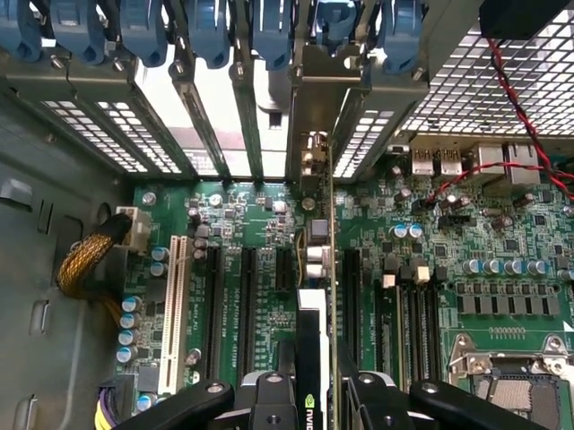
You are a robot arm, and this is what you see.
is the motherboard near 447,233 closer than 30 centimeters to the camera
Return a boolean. True
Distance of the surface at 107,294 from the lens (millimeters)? 194 millimeters
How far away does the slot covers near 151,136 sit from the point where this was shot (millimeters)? 162 millimeters
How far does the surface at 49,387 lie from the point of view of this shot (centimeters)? 15.5 centimeters
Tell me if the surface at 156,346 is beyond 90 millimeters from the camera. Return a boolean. True
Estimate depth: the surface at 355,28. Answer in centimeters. 11.7 centimeters
